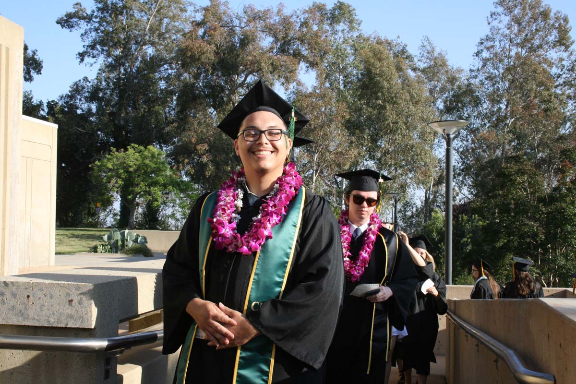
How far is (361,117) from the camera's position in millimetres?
33938

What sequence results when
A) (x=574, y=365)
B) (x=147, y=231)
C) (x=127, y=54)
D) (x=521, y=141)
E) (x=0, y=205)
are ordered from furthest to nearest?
1. (x=127, y=54)
2. (x=521, y=141)
3. (x=147, y=231)
4. (x=0, y=205)
5. (x=574, y=365)

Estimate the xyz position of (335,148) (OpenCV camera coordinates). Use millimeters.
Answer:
(2703, -2458, 31938)

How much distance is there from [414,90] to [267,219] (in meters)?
33.2

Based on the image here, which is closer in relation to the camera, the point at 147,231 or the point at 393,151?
the point at 147,231

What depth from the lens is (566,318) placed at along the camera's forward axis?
2.18m

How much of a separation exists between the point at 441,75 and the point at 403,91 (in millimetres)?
7798

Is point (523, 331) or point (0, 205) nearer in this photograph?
point (523, 331)

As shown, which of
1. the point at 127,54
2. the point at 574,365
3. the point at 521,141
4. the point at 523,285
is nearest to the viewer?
the point at 574,365

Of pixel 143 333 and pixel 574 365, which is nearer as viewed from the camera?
pixel 574 365

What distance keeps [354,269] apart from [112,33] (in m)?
39.1

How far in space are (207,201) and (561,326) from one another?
5.67ft

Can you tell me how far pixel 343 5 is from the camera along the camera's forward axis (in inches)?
1516

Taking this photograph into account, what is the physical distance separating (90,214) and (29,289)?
39.6 metres

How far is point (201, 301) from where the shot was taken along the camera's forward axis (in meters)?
2.55

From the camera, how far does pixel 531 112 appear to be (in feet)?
108

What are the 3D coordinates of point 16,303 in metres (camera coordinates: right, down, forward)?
(-1.36, 0.56, 2.83)

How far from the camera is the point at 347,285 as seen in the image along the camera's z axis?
432 centimetres

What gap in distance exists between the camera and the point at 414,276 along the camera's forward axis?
4.49 m

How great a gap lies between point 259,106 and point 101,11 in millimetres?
41298

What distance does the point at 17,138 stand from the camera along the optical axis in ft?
33.9

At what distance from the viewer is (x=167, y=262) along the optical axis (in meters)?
2.83

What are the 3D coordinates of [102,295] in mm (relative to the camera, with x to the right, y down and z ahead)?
(-923, 518, 2814)
